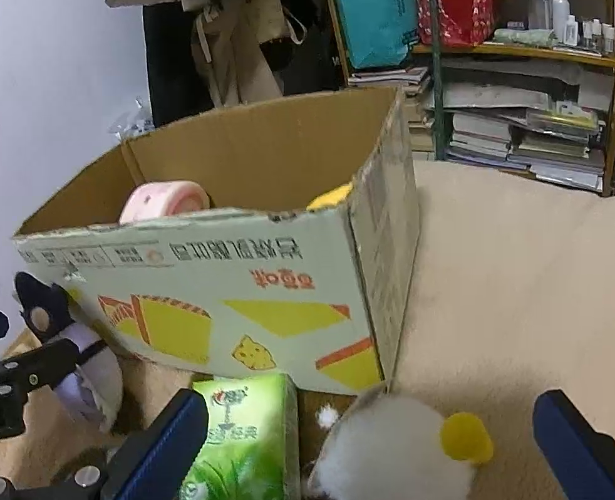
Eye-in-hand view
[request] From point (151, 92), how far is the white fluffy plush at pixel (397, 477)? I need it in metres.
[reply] About 1.063 metres
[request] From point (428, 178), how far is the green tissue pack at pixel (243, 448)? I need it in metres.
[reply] About 0.272 metres
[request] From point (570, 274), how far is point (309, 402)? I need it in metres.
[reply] About 0.182 metres
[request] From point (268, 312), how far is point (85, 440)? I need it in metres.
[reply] About 0.183 metres
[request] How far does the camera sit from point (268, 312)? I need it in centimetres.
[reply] About 15.8 centimetres
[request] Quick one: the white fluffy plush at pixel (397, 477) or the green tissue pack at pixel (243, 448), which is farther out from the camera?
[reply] The green tissue pack
